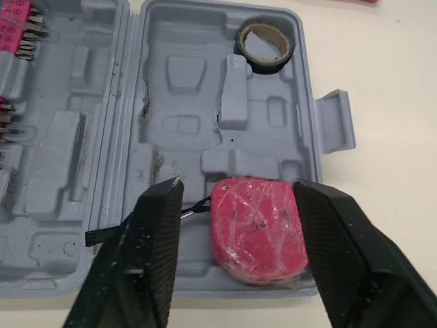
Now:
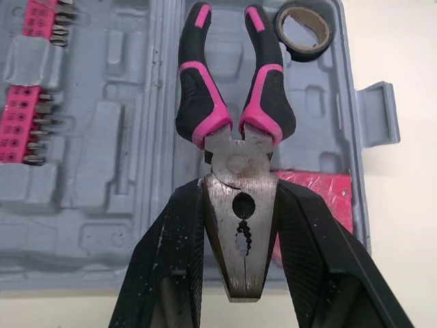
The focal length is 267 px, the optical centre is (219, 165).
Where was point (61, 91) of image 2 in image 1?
[23, 102]
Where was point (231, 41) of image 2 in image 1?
[195, 55]
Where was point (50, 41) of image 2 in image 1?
[16, 55]
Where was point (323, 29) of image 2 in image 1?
[284, 44]
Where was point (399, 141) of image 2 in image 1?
[354, 146]
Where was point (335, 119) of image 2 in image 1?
[295, 128]
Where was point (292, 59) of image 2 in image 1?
[253, 71]
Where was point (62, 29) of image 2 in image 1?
[29, 45]
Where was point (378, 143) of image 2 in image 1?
[335, 149]
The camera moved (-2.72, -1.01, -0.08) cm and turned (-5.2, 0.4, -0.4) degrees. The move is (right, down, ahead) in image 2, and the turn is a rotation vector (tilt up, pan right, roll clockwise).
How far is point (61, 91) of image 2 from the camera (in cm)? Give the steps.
Same point in image 1: (23, 102)
Lens distortion: small
Without the rotation = (23, 102) rotated by (5.2, -0.4, 0.4) degrees = (15, 74)
Parallax in x = 15 − 61 = -46 px
Pixels from centre = 15 − 219 = -204 px
Depth = (focal length × move right − pixels from centre × move ahead) / parallax = (267 × (-2.72) − (-204) × (-0.08)) / (-46) = (-726.24 − 16.32) / (-46) = -742.56 / (-46) = 16.1 cm
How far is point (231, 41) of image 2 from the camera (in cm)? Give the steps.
Same point in image 1: (195, 55)
Lens distortion: small
Without the rotation = (195, 55) rotated by (5.2, -0.4, 0.4) degrees = (193, 25)
Parallax in x = 193 − 231 = -38 px
Pixels from centre = 193 − 219 = -26 px
Depth = (focal length × move right − pixels from centre × move ahead) / parallax = (267 × (-2.72) − (-26) × (-0.08)) / (-38) = (-726.24 − 2.08) / (-38) = -728.32 / (-38) = 19.2 cm
